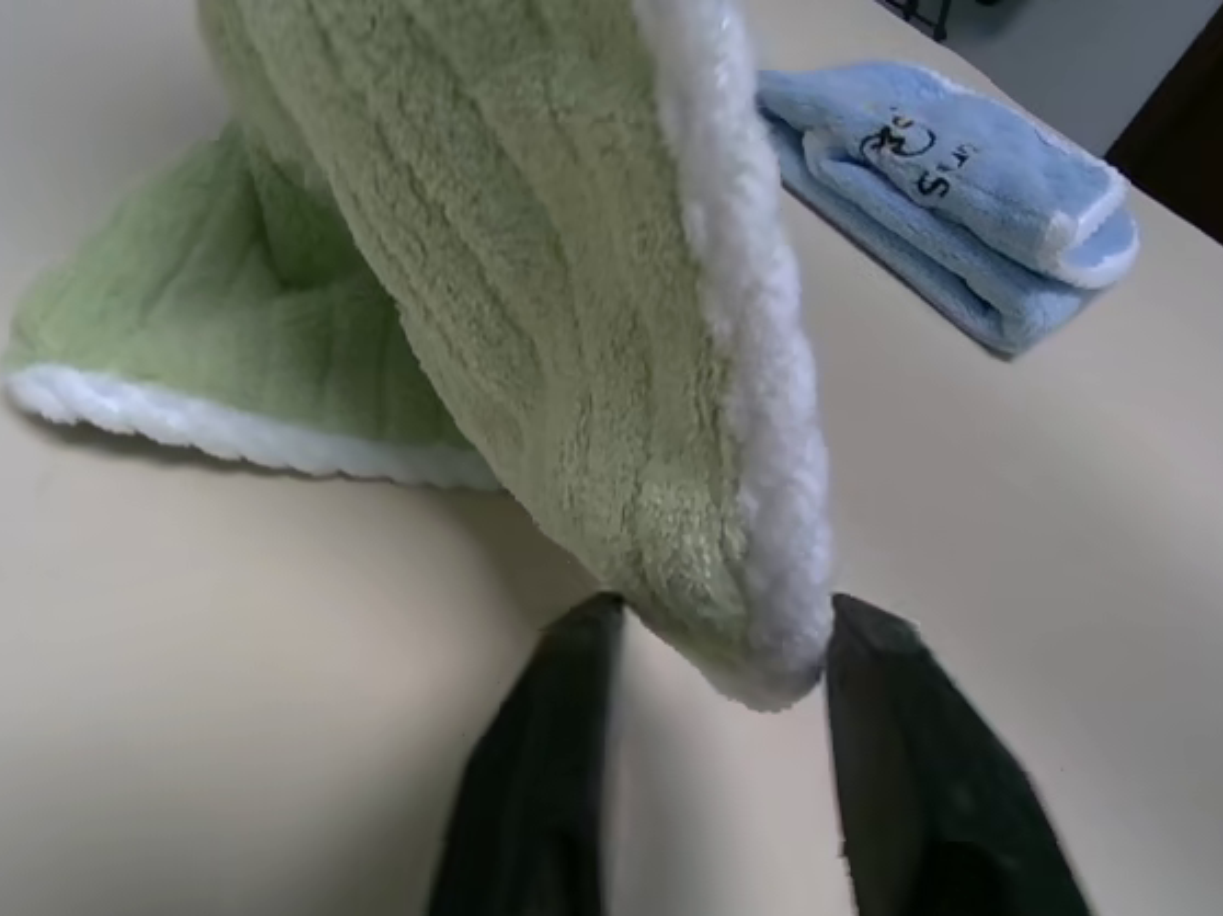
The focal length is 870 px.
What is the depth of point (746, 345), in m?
0.089
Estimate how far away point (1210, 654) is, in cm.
25.6
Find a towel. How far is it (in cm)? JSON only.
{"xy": [1007, 224], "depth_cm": 31.9}
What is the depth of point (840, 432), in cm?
25.8
